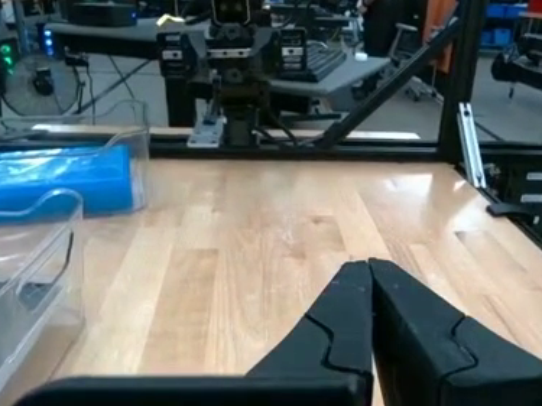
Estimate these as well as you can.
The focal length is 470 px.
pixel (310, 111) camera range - 39 inches
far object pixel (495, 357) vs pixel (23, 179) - pixel (23, 179)
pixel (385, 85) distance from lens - 28 inches
